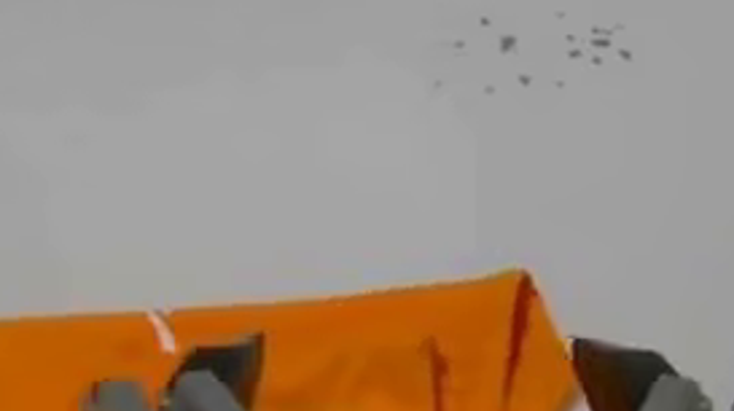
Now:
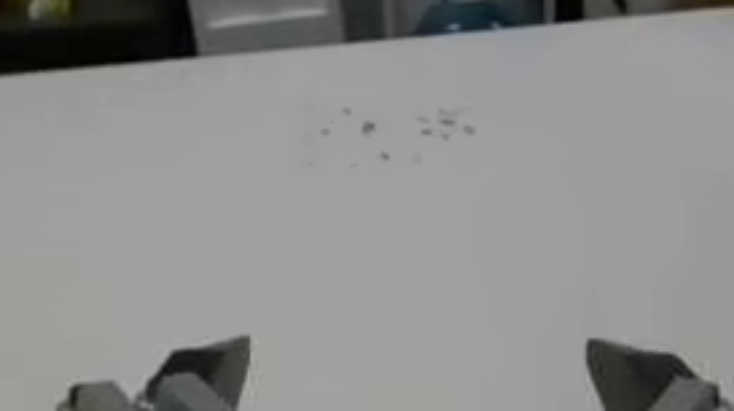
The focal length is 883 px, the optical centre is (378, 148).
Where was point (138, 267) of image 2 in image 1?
[238, 191]
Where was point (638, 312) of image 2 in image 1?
out of view
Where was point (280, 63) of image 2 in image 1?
out of view
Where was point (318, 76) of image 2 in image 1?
out of view
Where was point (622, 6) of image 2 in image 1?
out of view
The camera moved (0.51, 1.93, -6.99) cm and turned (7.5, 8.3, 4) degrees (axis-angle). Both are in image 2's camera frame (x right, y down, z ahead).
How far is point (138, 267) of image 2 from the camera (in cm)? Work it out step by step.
In image 1: (238, 191)
Lens distortion: small
With the camera's turn undone = (238, 191) rotated by (-7.5, -8.3, -4) degrees = (107, 327)
Shift in y = 327 − 267 = 60 px
Pixels from centre = 327 − 148 = 179 px
Depth = (focal length × move down − pixels from centre × move ahead) ÷ shift = (883 × 1.93 − 179 × (-6.99)) ÷ 60 = (1704.19 − (-1251.21)) ÷ 60 = 2955.4 ÷ 60 = 49.3 cm
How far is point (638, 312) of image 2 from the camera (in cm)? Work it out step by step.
In image 1: out of view, so can't triangulate
Estimated depth ≈ 42.8 cm
